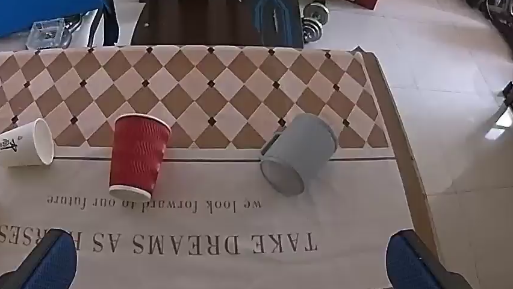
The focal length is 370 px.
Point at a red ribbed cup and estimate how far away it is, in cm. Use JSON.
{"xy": [142, 136], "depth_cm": 51.5}
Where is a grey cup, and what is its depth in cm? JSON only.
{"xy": [299, 149], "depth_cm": 52.2}
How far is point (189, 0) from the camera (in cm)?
137.2
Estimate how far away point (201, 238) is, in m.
0.51
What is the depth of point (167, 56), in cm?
71.2
